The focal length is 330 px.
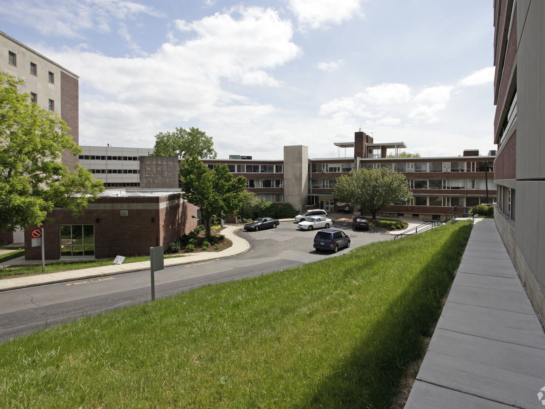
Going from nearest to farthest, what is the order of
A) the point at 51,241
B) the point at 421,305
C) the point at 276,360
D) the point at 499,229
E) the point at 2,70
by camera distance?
the point at 276,360
the point at 421,305
the point at 499,229
the point at 51,241
the point at 2,70

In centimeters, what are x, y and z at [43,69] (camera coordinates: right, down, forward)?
(-2732, -1611, 3912)

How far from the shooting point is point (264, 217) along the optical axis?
4951 cm

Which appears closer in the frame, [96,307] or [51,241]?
[96,307]

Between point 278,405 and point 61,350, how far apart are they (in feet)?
16.4

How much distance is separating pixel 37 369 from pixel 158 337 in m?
2.00

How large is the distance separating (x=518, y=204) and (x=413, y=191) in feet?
149

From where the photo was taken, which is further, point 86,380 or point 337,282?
point 337,282

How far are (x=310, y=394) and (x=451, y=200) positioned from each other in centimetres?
5249

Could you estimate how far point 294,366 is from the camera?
4.67m

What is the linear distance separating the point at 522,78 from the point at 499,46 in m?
12.4

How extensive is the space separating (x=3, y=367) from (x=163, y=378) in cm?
333

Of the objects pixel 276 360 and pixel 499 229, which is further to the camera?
pixel 499 229

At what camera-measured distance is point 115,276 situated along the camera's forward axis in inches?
724

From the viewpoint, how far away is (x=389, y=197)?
141ft

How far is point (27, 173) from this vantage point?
18.8 m

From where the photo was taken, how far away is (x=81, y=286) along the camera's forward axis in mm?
16358

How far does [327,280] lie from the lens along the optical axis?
9.85 m

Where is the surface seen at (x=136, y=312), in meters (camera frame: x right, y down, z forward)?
(-3.81, 3.04, 9.19)

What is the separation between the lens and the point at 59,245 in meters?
24.0

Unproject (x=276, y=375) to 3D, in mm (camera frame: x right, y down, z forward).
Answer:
(54, 2363, 4532)

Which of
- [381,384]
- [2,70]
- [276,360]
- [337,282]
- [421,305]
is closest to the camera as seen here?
[381,384]

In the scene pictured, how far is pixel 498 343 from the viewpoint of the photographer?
4.43 meters
